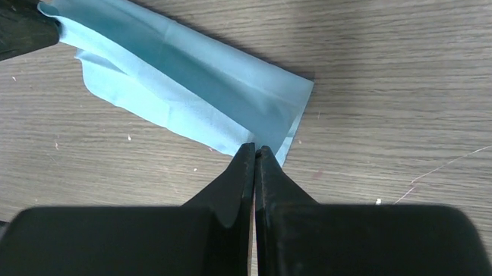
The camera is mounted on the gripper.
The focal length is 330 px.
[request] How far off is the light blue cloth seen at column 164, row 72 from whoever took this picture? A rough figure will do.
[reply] about 16 centimeters
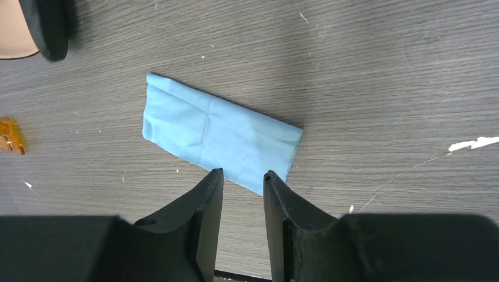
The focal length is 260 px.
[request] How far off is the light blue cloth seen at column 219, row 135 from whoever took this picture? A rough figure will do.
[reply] about 21 centimeters
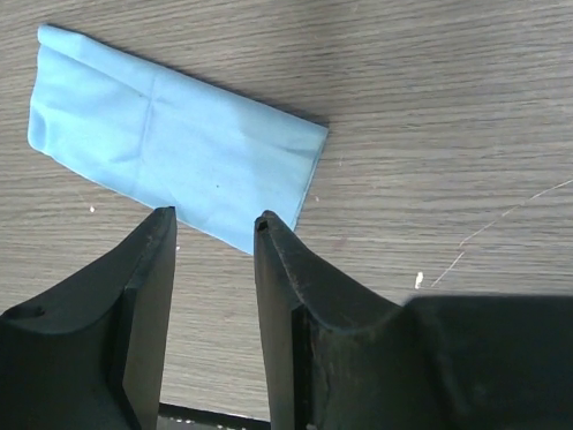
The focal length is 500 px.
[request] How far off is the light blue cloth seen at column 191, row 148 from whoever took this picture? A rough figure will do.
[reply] about 22 centimeters
